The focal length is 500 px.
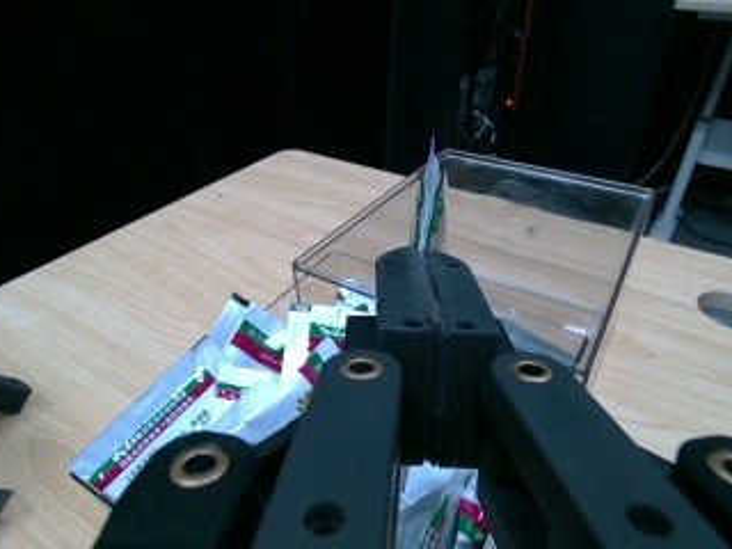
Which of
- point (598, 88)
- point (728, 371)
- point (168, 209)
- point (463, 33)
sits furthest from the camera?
point (598, 88)

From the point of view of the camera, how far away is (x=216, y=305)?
1.375 ft

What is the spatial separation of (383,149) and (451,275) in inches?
61.13

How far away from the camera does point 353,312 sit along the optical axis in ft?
0.775

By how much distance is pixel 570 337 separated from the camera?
221 millimetres

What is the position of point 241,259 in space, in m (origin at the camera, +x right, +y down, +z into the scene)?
(-0.119, -0.014, 0.477)

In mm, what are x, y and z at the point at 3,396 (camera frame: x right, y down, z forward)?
(-232, 78, 320)

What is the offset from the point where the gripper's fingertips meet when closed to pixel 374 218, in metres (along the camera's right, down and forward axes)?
(-0.006, -0.043, 0.213)

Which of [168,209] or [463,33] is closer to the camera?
[168,209]

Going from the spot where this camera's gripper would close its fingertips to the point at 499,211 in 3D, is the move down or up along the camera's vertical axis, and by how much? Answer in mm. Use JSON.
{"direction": "up", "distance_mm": 56}

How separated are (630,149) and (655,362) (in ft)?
4.453

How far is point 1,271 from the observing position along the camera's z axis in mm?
952

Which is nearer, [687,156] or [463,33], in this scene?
[463,33]

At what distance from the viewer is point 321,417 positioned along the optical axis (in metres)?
0.063

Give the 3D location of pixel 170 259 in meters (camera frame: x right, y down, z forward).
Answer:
(-0.187, -0.014, 0.481)

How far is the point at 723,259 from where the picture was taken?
0.451 metres

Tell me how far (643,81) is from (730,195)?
796mm

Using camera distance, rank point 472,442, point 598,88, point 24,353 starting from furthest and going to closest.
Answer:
point 598,88 > point 24,353 > point 472,442

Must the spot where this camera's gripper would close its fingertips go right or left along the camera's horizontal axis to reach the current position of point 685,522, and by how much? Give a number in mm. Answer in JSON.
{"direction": "right", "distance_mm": 19}

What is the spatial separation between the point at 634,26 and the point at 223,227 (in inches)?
54.77

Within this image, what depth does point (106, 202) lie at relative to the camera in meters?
1.082

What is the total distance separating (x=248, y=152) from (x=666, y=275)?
3.853ft

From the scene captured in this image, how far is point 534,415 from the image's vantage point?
0.063 m

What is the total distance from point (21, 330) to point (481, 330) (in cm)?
43.9

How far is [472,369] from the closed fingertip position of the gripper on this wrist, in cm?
3.4

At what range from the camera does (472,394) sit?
0.081 meters

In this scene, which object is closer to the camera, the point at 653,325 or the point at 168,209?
the point at 653,325
